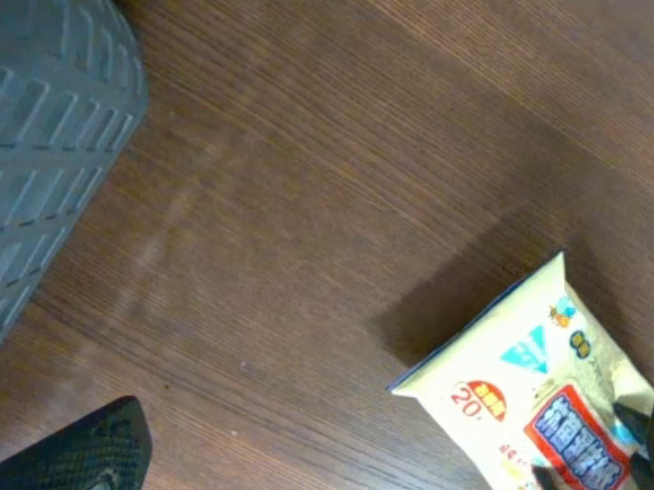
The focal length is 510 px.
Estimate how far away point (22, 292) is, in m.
0.269
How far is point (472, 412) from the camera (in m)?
0.321
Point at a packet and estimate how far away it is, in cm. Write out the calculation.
Pixel: (521, 383)
Edges: (483, 474), (626, 358)
Size in pixels = √((626 - 483)² + (474 - 358)²) = 184 px
Physical size ≈ 12.2 cm
Distance from the camera = focal length × physical size / size in pixels = 510 × 12.2 / 184 = 33.8 cm
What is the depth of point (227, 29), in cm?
30.8
